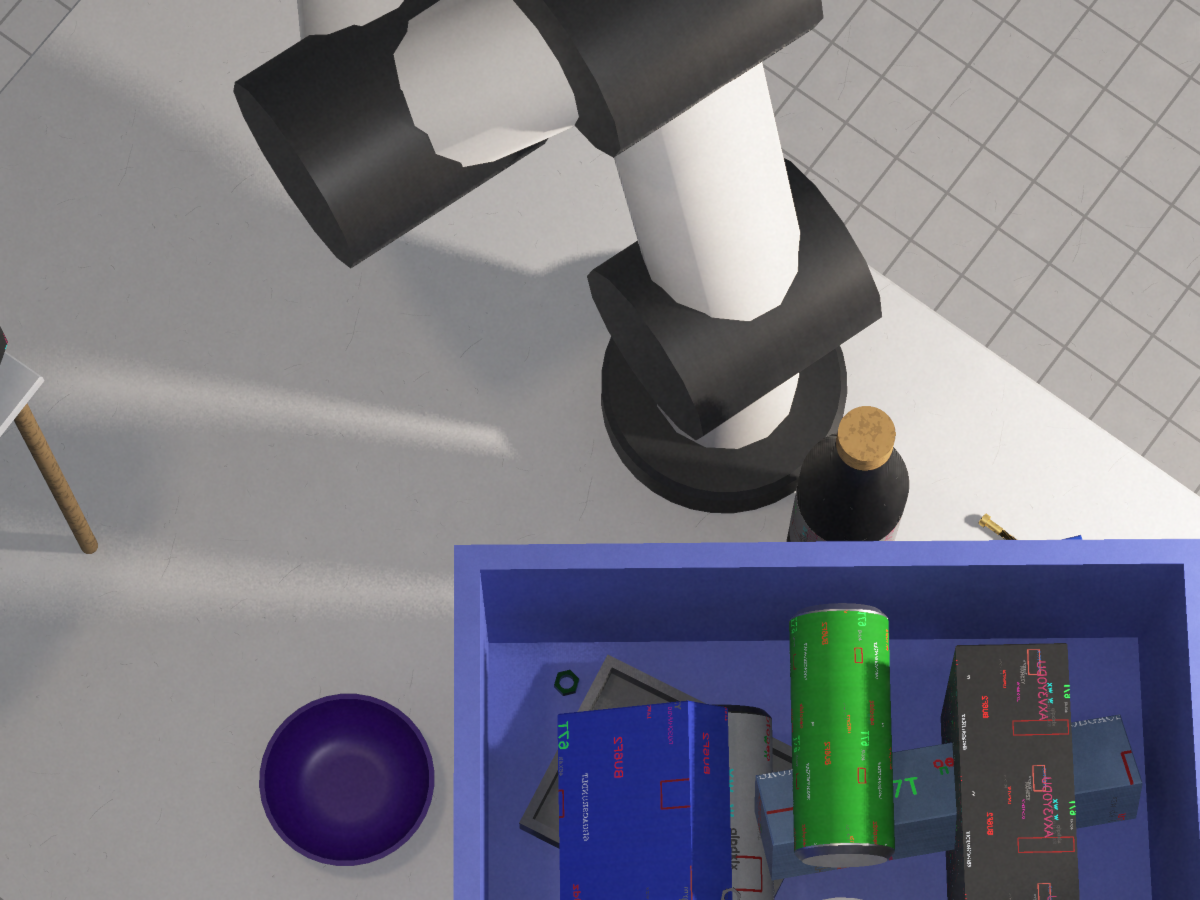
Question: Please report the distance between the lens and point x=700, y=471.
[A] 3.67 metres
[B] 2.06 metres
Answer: [B]

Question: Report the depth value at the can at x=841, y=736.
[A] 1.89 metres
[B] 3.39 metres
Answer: [A]

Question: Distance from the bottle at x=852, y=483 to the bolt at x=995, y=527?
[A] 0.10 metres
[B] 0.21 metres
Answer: [B]

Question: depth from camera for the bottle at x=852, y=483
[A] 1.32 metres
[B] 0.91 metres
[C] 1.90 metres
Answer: [C]

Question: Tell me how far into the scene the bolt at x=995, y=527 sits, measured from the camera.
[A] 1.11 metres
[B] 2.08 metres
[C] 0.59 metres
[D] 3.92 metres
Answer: [B]

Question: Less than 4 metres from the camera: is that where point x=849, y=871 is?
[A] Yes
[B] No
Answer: [A]

